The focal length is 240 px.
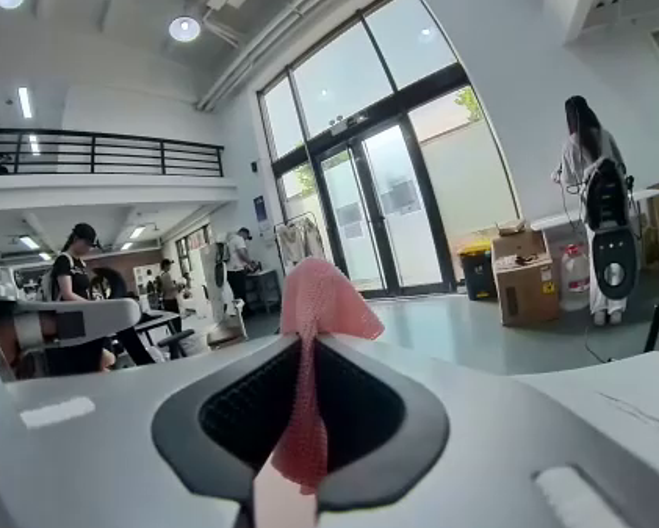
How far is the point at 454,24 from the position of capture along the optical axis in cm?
170.6

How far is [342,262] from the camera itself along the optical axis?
3640 mm

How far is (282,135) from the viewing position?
12.607 ft

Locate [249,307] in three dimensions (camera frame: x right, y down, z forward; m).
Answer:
(-1.451, 0.835, 4.265)

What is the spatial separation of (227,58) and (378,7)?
3238mm

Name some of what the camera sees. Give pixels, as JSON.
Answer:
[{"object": "red-pink cloth", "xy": [318, 303]}]

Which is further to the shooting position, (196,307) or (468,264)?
(196,307)

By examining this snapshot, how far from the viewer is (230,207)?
15.088 ft

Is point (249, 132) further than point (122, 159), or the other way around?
point (249, 132)

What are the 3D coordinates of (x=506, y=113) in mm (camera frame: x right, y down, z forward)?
(1836, -1417, 1807)

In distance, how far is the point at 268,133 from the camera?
3.971 m

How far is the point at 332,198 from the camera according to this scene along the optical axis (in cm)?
351.7

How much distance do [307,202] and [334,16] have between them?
10.003 feet

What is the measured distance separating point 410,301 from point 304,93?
3666mm

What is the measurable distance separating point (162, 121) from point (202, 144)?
945 millimetres

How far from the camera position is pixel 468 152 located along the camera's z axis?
2325mm

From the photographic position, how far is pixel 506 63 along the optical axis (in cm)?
160.5

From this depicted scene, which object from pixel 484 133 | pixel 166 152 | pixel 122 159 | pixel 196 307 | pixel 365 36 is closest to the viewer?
pixel 484 133
